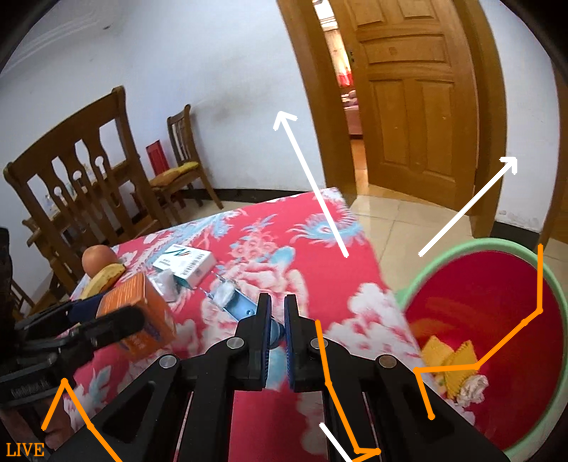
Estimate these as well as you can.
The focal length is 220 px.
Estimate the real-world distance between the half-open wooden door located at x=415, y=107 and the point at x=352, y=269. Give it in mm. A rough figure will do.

1264 millimeters

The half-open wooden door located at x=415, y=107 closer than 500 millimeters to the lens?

no

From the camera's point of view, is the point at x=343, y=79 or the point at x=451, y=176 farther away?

the point at x=343, y=79

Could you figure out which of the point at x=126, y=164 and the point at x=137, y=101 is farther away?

the point at x=137, y=101

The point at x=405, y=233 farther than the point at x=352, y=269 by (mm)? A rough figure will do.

817 millimeters

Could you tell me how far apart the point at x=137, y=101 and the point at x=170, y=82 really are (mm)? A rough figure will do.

771 millimeters

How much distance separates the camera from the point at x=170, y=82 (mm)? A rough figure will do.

1305 millimeters

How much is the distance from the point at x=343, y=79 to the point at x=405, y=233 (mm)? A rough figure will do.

3025 millimeters

